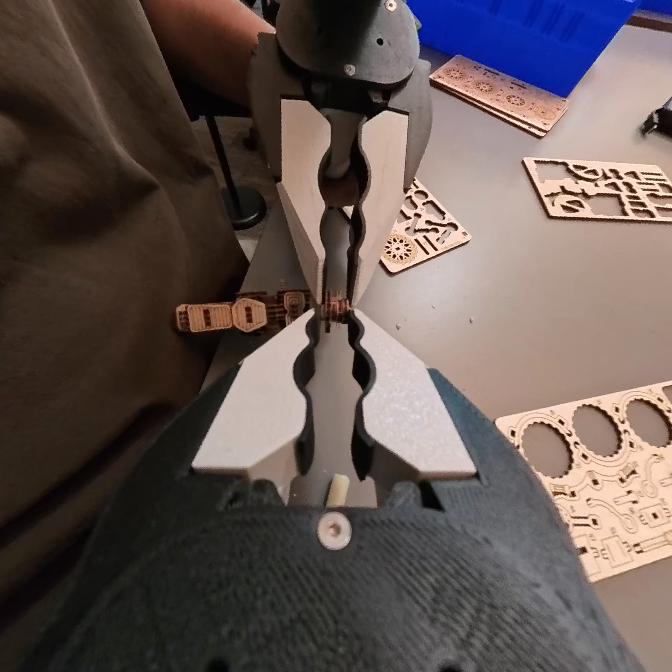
how much further is the blue bin located at (x=527, y=40) than the point at (x=114, y=106) from the cam Answer: Looks like 177 millimeters.
The point at (x=608, y=279) nearer to the lens than the point at (x=105, y=420)? Answer: no
Between the point at (x=17, y=231) and the point at (x=133, y=123), which is further from where the shot was taken? Answer: Probably the point at (x=133, y=123).
the camera and the point at (x=286, y=451) more than 100 millimeters apart? Answer: no
